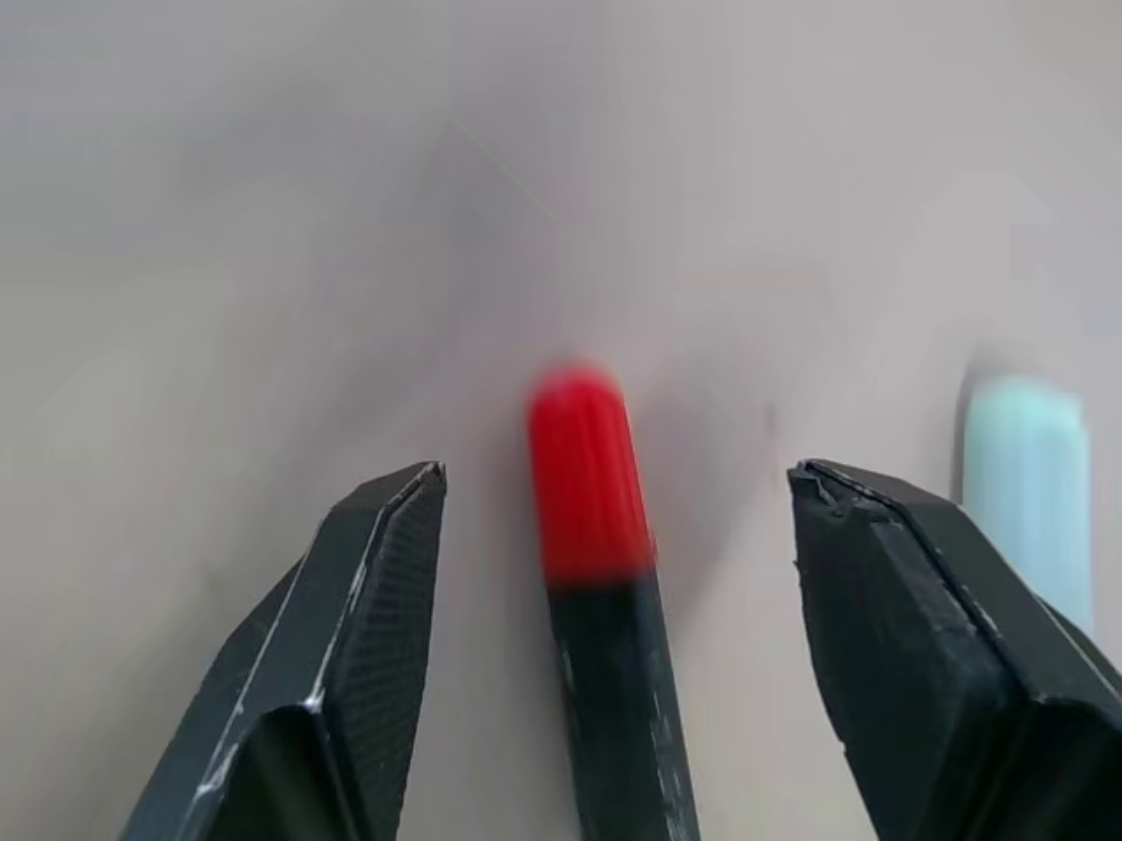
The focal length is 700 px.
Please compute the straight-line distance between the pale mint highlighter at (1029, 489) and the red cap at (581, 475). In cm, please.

11.2cm

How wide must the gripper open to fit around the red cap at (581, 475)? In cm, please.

1.8cm

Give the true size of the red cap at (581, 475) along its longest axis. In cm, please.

3.8cm

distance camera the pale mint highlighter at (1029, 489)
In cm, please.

15.6cm

